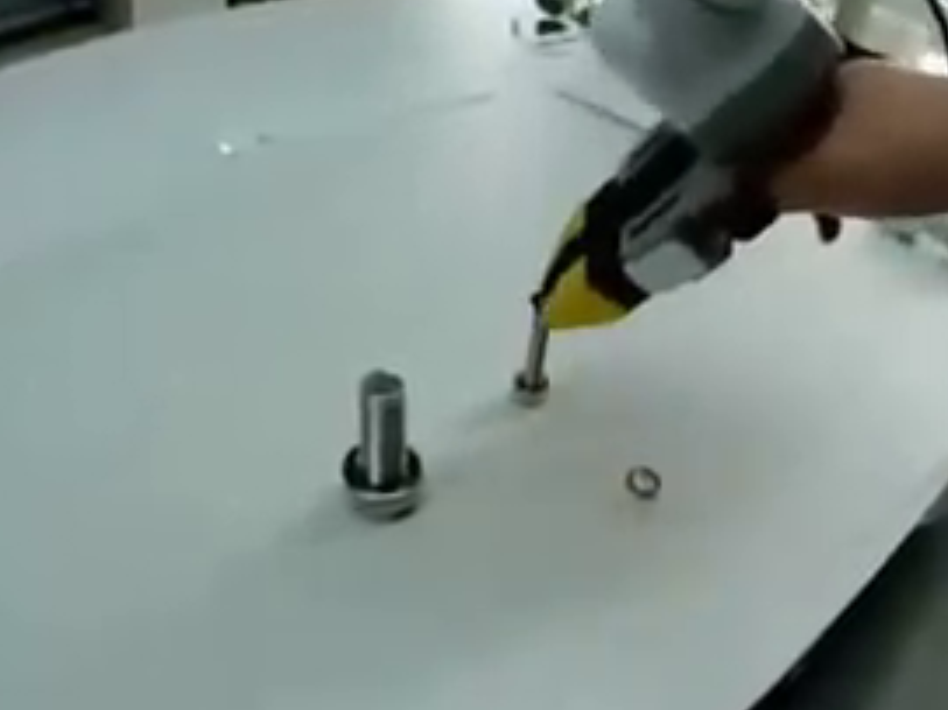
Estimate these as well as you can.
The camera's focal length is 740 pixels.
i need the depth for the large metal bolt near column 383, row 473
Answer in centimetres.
31
